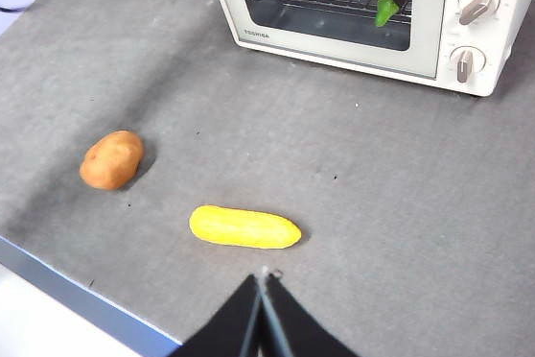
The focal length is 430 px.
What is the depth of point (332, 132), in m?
0.569
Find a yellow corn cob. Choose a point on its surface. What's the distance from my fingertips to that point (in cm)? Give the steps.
Where the fingertips would meet: at (262, 284), depth ≈ 13.4 cm
Yellow corn cob: at (244, 227), depth ≈ 48.8 cm
Ahead = object depth - fingertip depth = 48.8 - 13.4 = 35.4 cm
Right of the fingertips ≈ -2.1 cm
Down from the fingertips ≈ 0.4 cm
Straight-line distance = sqrt(ahead^2 + right^2 + down^2) = sqrt(35.4^2 + (-2.1)^2 + 0.4^2) = 35.5 cm
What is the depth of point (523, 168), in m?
0.484
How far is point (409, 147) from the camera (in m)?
0.530
